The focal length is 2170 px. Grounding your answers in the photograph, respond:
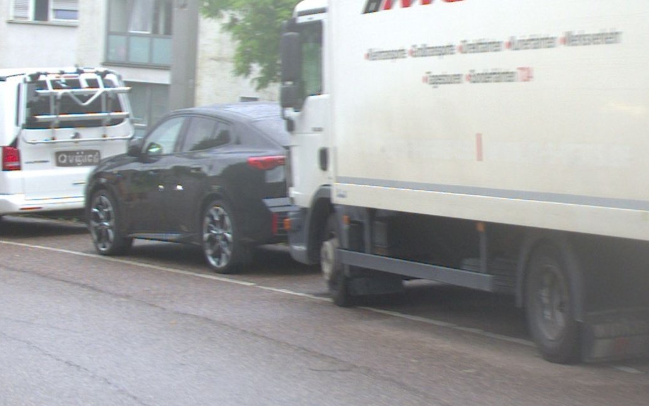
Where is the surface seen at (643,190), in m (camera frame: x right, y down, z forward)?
(1.69, -0.06, 11.42)

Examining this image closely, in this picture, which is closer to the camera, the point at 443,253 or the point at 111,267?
the point at 443,253

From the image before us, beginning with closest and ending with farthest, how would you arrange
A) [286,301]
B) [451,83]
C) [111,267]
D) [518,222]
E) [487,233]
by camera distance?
[518,222] < [451,83] < [487,233] < [286,301] < [111,267]

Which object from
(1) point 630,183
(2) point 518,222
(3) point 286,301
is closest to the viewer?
(1) point 630,183

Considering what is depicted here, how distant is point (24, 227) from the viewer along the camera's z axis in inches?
1044

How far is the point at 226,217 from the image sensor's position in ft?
68.0

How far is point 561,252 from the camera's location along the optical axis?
1313 centimetres

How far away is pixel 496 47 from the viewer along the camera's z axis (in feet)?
44.6

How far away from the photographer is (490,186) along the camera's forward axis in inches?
544

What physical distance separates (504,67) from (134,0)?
52074 millimetres

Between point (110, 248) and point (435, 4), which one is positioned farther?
point (110, 248)

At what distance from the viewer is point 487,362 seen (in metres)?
13.6

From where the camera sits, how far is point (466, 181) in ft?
46.6

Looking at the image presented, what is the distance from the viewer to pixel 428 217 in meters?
16.4

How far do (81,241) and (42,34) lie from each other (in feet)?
140

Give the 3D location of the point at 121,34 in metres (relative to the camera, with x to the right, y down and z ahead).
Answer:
(-6.04, -4.99, 64.63)

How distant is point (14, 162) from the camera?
25.4 metres

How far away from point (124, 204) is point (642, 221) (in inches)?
470

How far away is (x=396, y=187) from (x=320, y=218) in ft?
8.93

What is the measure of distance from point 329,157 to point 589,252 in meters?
5.05

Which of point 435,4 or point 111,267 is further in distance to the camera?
point 111,267

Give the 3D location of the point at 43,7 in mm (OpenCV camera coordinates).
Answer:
(-8608, -5945, 66487)

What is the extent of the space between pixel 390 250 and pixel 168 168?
623cm
